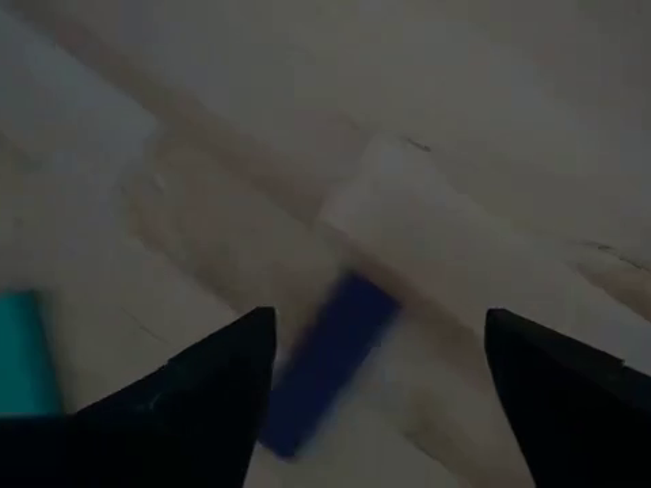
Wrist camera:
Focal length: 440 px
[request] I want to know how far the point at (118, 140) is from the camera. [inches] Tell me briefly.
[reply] The distance between the lens and the point at (118, 140) is 7.5 inches.
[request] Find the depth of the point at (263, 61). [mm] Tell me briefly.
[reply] In this image, the depth of the point at (263, 61) is roughly 178 millimeters.
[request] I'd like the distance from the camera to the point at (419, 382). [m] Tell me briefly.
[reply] From where the picture was taken, the point at (419, 382) is about 0.172 meters away.
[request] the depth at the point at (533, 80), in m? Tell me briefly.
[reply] The point at (533, 80) appears at a camera distance of 0.161 meters.
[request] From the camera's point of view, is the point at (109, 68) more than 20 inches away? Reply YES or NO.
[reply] NO.
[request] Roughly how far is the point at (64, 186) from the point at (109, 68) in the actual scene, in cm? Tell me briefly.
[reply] The distance from the point at (64, 186) to the point at (109, 68) is 5.5 centimeters.
